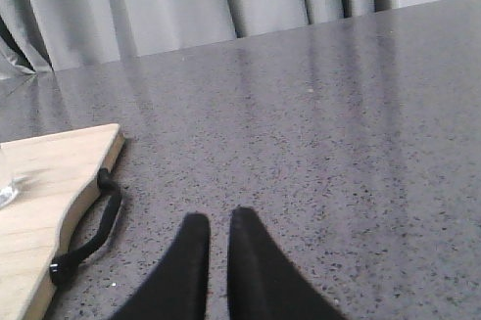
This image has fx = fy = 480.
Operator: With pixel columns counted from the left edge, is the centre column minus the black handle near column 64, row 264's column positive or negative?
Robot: positive
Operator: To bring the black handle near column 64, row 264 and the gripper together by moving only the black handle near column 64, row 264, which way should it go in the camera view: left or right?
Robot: right
